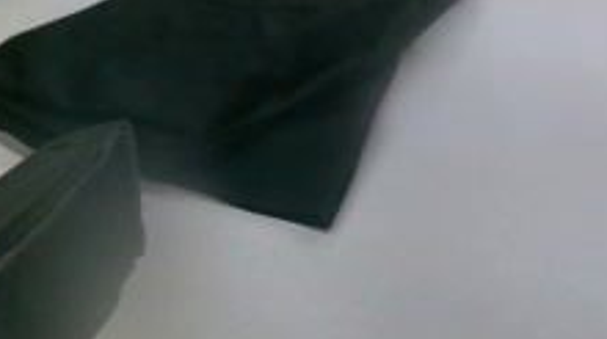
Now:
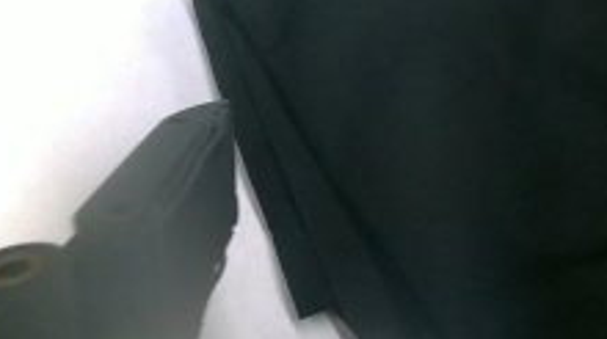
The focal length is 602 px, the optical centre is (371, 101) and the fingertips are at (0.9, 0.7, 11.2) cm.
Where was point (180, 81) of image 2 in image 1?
out of view
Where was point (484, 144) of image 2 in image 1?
[152, 71]
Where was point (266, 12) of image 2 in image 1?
[4, 72]
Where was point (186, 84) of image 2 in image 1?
out of view
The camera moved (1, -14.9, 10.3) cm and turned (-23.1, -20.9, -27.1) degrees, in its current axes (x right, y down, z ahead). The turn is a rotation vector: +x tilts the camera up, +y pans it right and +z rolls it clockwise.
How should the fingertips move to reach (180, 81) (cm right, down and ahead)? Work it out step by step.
Match in image 1: out of view, so can't triangulate
Depth by eye ~ 17.4 cm
Right of the camera = (x - centre x) * depth / focal length = (180 - 371) * 17.4 / 602 = -5.5 cm
Down from the camera = (y - centre y) * depth / focal length = (81 - 101) * 17.4 / 602 = -0.6 cm
From the fingertips = (right, down, depth) - fingertips = (-5.5, -0.6, 17.4) - (0.9, 0.7, 11.2) = (-6.4, -1.3, 6.2) cm
Between the fingers? no
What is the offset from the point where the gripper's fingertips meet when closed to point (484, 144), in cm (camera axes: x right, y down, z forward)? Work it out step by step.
Match in image 1: (152, 71)
Lens distortion: small
With the camera's turn undone = (152, 71) rotated by (23.1, 20.9, 27.1) degrees = (463, -231)
Shift in y = -231 - 144 = -375 px
Pixels from centre = -231 - 101 = -332 px
Depth = (focal length * move down - pixels from centre * move ahead) / shift = (602 * (-14.9) - (-332) * 10.3) / (-375) = (-8969.8 - (-3419.6)) / (-375) = -5550.2 / (-375) = 14.8 cm
Right of the camera = (x - centre x) * depth / focal length = (484 - 371) * 14.8 / 602 = 2.8 cm
Down from the camera = (y - centre y) * depth / focal length = (144 - 101) * 14.8 / 602 = 1.1 cm
From the fingertips = (right, down, depth) - fingertips = (2.8, 1.1, 14.8) - (0.9, 0.7, 11.2) = (1.9, 0.4, 3.6) cm
Between the fingers? no
